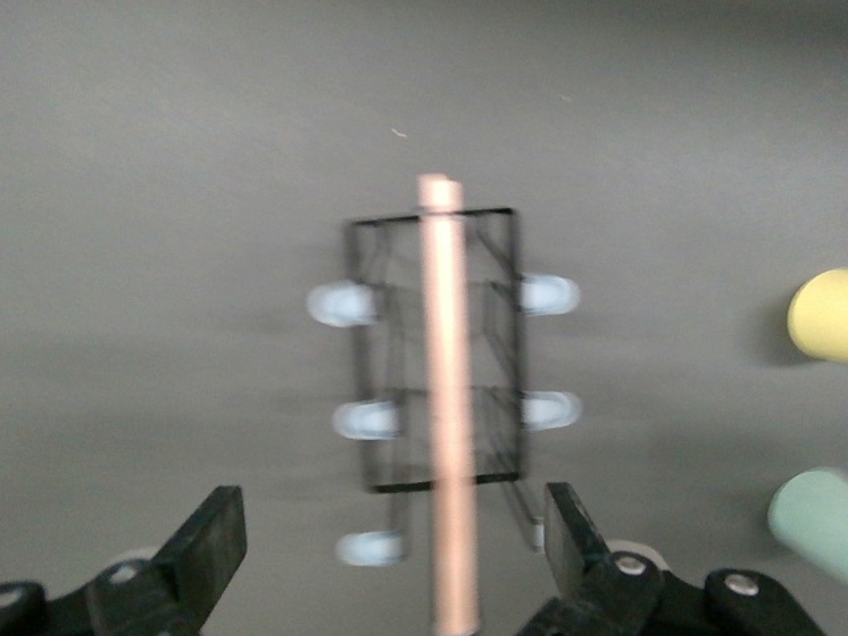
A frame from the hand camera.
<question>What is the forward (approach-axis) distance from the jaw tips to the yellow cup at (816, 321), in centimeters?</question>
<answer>about 23.9 centimeters</answer>
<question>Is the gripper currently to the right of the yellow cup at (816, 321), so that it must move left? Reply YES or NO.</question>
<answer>NO</answer>
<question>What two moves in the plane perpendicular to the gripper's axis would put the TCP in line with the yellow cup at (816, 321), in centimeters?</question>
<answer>31.4 centimeters to the right; 4.3 centimeters up</answer>
